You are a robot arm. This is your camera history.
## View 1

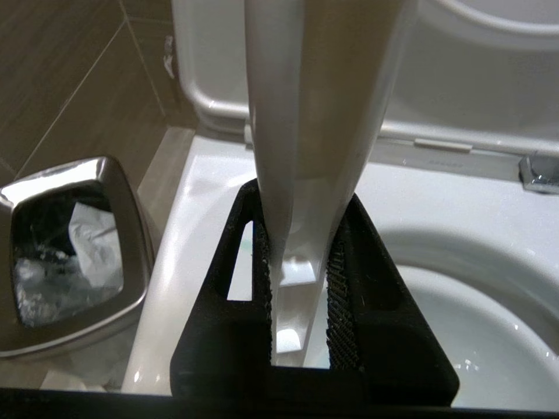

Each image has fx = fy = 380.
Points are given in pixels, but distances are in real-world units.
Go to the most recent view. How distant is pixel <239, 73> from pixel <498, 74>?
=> 0.161 m
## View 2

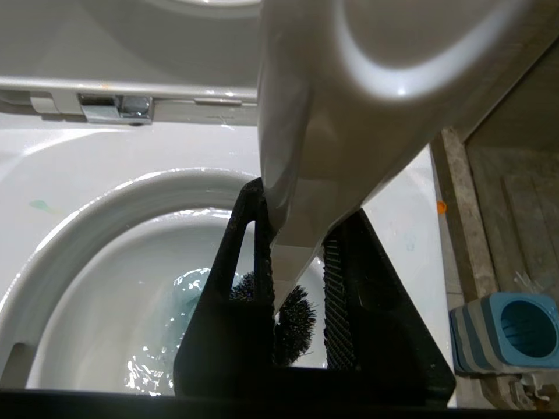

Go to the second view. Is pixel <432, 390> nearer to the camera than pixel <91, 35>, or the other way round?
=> pixel <432, 390>
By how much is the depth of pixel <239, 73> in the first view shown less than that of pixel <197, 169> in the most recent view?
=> 0.061 m
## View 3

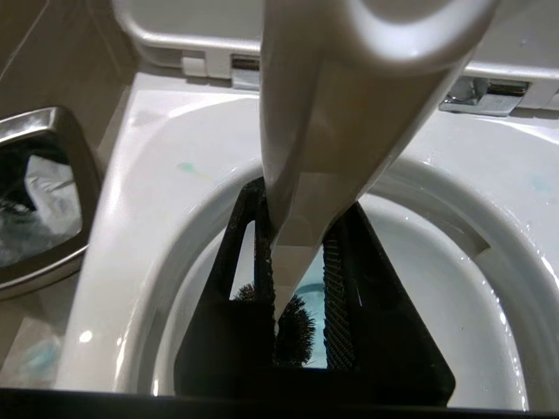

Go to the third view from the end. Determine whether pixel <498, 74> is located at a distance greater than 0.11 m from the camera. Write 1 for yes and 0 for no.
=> 1
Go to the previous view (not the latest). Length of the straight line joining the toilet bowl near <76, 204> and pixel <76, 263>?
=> 0.058 m
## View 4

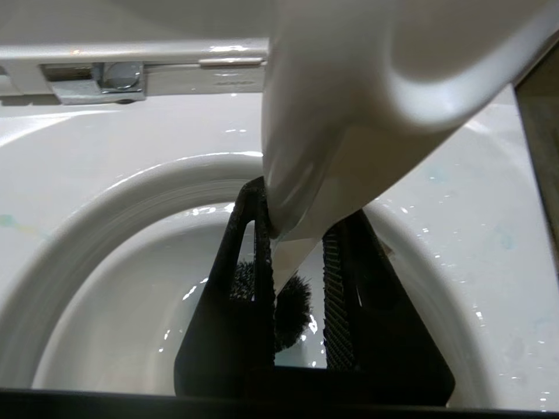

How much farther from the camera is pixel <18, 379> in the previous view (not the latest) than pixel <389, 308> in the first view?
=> 0.498 m
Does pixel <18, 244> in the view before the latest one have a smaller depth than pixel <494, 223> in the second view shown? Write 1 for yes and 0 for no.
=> 1
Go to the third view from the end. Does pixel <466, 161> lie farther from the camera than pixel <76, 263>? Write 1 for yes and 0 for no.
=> 1
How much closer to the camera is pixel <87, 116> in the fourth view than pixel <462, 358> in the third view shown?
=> 0.075 m
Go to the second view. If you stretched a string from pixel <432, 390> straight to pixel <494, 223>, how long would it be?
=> 0.796 m
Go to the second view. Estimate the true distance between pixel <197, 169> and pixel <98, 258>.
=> 0.124 m
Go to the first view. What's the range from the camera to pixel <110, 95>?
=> 0.641 m
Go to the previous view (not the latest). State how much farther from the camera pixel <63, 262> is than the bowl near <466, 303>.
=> 0.049 m
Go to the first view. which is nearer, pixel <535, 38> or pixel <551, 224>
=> pixel <535, 38>
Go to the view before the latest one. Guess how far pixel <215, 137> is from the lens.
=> 0.296 m
